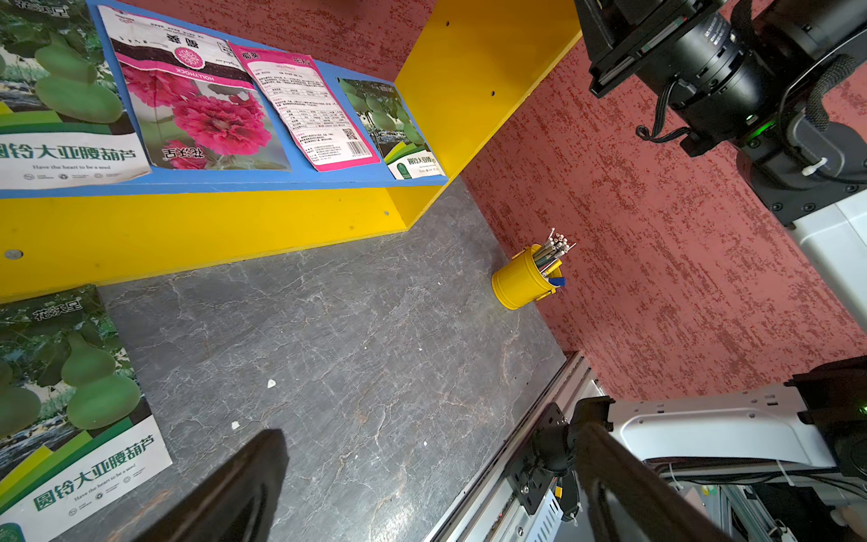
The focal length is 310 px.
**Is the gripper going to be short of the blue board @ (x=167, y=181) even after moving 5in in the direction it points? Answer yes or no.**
Yes.

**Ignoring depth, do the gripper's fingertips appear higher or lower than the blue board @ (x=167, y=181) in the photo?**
Lower.

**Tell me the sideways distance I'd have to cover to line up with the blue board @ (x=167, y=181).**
Left by 206mm.

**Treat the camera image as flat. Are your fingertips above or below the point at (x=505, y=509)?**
Above.

